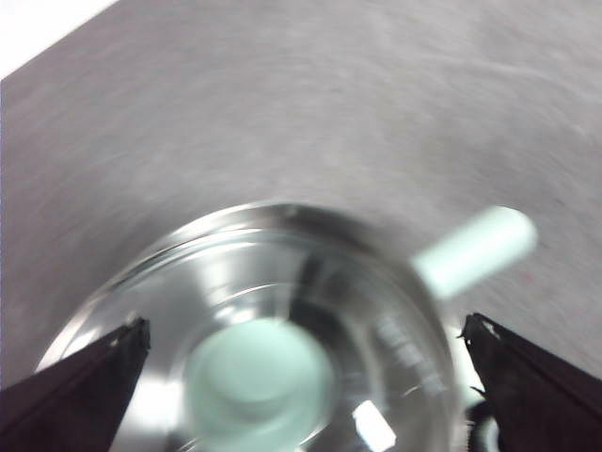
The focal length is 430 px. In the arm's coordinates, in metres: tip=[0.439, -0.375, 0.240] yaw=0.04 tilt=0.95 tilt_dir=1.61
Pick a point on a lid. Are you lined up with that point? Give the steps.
Lid: pixel (170, 311)
Spot straight below the gripper: (313, 399)
Offset right in the image ≈ -0.066 m
Offset up in the image ≈ 0.036 m
Image right, in the arm's axes = (cos(yaw), sin(yaw)) = (cos(0.04), sin(0.04)) = (0.999, 0.040)
Image up, in the arm's axes = (-sin(yaw), cos(yaw)) = (-0.040, 0.999)
Move = offset right × image right + offset up × image up = -0.066 × (0.999, 0.040) + 0.036 × (-0.040, 0.999) = (-0.067, 0.033) m
Goal = tip + move = (0.439, -0.375) + (-0.067, 0.033) = (0.372, -0.342) m
Length of the move = √((-0.067)² + 0.033²) = 0.075 m
Lined up (within 0.02 m)? 0.075 ≥ 0.02, so no
